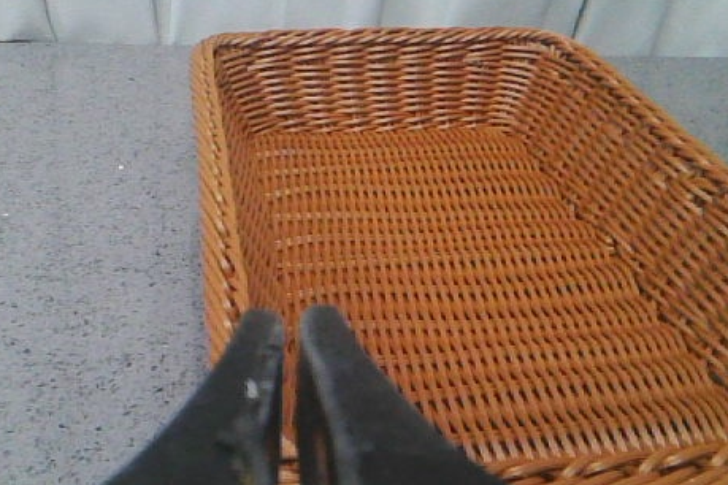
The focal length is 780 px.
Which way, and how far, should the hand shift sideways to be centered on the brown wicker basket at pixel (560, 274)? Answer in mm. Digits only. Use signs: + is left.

-134

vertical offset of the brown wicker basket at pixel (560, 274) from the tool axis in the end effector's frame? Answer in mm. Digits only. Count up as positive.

-102

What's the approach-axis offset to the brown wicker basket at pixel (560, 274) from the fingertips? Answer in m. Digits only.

0.236

